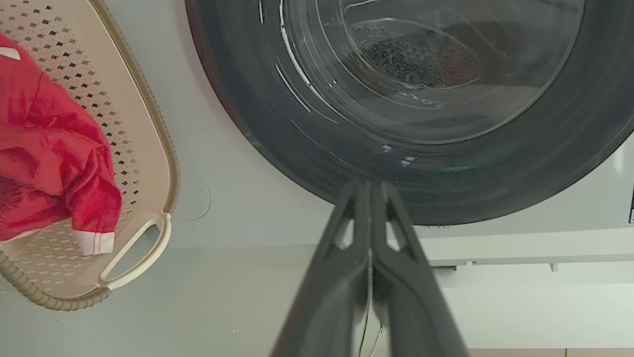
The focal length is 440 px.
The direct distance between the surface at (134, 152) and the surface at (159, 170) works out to 3.0 cm.
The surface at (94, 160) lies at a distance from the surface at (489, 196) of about 36.6 cm.
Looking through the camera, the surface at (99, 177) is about 41.7 cm away.
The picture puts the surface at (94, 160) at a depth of 40.9 cm.
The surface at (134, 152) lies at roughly 46.0 cm from the camera.
